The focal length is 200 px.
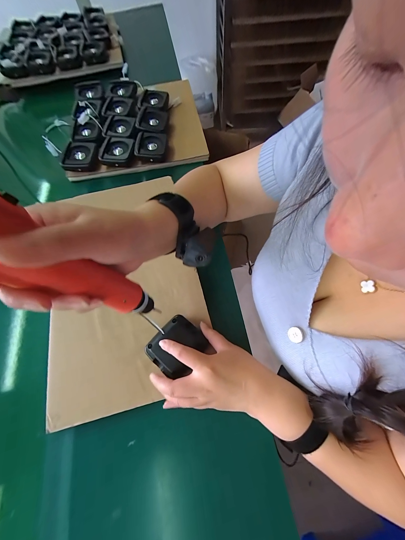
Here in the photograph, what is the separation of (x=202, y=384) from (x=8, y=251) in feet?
0.70

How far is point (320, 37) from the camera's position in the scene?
119.9cm

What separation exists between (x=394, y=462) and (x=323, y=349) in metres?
0.13

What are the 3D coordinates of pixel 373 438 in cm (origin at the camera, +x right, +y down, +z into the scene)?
(17.2, 17.1, 18.6)

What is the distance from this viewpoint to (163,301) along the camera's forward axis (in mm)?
324

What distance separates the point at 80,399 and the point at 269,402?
0.24m

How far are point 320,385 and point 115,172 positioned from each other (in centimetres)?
52.9

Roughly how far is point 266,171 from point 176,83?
492 millimetres

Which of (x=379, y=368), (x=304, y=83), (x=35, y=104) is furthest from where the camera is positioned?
(x=304, y=83)

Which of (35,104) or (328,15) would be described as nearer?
(35,104)

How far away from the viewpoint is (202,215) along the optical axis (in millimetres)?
338

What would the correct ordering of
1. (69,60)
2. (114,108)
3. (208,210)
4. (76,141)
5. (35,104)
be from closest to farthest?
1. (208,210)
2. (76,141)
3. (114,108)
4. (69,60)
5. (35,104)

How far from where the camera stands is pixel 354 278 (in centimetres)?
20.0

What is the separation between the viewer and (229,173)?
0.33 metres

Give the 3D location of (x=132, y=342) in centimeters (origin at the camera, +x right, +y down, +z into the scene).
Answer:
(-10.2, 10.9, 29.7)

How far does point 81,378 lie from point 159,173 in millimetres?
419

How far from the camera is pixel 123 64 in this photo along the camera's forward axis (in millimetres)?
612

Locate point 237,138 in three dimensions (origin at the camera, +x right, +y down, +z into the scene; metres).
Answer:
(0.150, -0.542, 0.865)

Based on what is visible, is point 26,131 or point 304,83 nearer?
point 26,131

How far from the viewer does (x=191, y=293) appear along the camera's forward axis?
328 millimetres

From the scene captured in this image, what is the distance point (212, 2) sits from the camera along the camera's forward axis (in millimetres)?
1450

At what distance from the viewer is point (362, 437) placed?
18.7 cm

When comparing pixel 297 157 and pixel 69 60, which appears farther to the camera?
pixel 69 60
